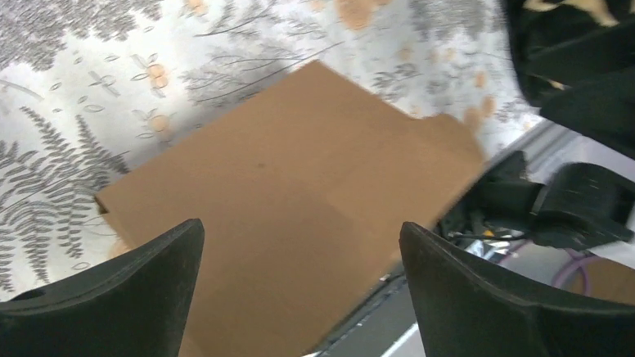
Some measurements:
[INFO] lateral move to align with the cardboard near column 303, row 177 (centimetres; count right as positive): -0.1
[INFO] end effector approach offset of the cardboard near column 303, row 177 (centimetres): 5.0
